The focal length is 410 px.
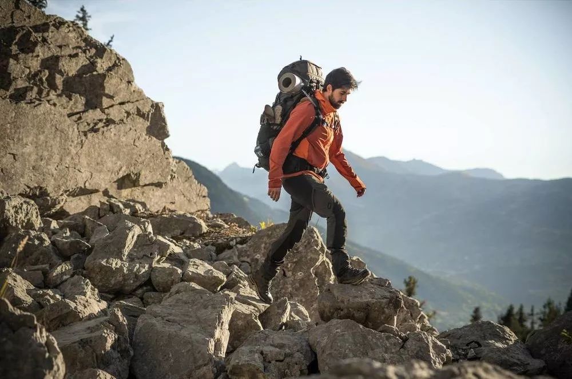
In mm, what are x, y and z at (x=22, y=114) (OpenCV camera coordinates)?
(-6097, -1737, 9367)

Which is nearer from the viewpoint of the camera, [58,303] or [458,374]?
[458,374]

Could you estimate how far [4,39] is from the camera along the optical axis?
381 inches

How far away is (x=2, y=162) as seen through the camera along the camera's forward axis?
8.98 m

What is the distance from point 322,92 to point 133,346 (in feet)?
14.9

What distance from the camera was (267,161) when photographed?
673 cm

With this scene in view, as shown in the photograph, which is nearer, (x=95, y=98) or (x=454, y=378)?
(x=454, y=378)

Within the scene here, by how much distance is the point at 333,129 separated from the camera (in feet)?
21.9

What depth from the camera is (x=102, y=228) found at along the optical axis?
317 inches

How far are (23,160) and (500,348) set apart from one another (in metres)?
10.3

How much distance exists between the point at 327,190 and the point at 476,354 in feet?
11.3

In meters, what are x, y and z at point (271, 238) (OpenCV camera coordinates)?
(-0.34, 1.15, 9.53)

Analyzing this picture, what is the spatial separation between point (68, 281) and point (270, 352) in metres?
3.35

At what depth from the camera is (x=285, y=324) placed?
6.58 metres

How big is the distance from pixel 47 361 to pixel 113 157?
9194 millimetres

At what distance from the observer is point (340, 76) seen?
20.4ft

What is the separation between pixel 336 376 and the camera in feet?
7.66

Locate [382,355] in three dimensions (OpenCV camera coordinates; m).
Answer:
(1.25, 2.14, 5.25)

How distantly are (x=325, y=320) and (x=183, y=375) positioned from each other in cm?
235

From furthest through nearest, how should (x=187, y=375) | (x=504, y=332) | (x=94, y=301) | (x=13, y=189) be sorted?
(x=13, y=189), (x=504, y=332), (x=94, y=301), (x=187, y=375)

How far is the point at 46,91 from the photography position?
10.2m

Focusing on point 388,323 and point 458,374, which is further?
point 388,323

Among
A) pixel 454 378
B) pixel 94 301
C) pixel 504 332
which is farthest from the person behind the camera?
pixel 504 332
